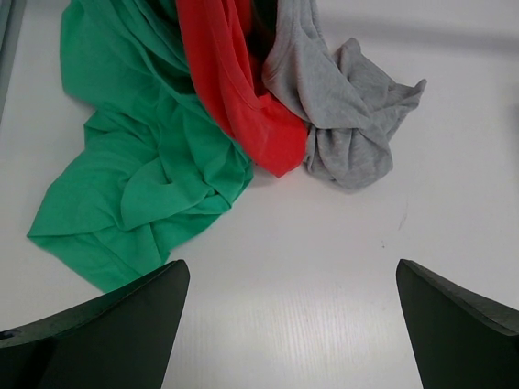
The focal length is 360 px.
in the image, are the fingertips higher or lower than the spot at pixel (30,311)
higher
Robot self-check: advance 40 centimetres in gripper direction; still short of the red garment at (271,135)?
no
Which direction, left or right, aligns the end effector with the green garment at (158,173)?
left
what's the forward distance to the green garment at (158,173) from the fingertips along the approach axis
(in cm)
18.2 centimetres
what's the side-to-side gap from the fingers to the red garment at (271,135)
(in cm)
left: 2.2 centimetres
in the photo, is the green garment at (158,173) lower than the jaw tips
no
